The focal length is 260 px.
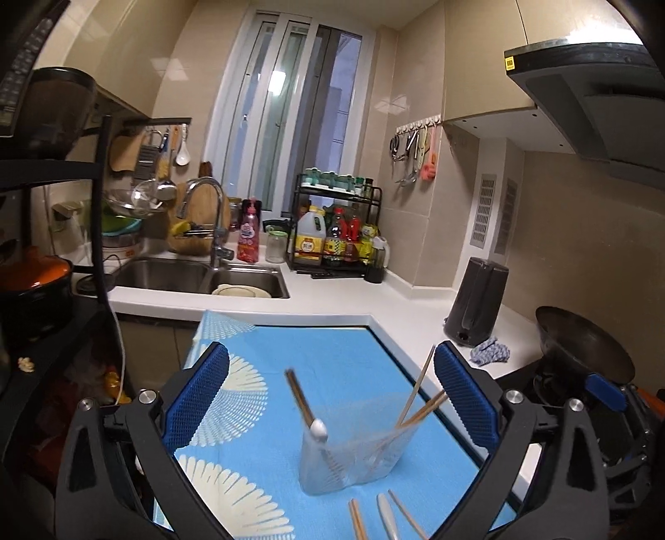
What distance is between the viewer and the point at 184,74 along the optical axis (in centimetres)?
80.7

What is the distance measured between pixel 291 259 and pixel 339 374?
0.634 metres

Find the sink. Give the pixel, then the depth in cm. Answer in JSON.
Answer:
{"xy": [200, 274], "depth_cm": 98.5}

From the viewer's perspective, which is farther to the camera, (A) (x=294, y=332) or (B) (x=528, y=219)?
(B) (x=528, y=219)

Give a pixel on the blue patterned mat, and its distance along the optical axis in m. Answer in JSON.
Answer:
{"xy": [333, 353], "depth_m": 0.623}

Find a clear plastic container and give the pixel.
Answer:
(353,461)

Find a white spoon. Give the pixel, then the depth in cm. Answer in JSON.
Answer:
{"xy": [318, 430], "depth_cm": 21.5}

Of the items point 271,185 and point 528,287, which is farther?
point 271,185

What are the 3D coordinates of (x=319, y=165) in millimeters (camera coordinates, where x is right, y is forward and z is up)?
(-72, 1264, 550)

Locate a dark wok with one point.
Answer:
(582, 345)

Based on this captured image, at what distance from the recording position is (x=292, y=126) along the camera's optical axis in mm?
1155

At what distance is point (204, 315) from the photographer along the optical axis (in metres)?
0.596

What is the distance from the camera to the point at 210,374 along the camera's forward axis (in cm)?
8.9

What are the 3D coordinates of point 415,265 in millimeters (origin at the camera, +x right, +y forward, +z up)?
(313, 941, 20)

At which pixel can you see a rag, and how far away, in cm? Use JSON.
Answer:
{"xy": [491, 351], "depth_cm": 58.0}

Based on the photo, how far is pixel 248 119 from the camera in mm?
1092

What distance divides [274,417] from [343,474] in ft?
0.588

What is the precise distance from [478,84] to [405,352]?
86.2 cm

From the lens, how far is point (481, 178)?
86.1 cm

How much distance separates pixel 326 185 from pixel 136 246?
3.006ft

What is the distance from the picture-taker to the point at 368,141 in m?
1.200

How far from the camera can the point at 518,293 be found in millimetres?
831

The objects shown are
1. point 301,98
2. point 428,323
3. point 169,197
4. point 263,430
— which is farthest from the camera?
point 301,98
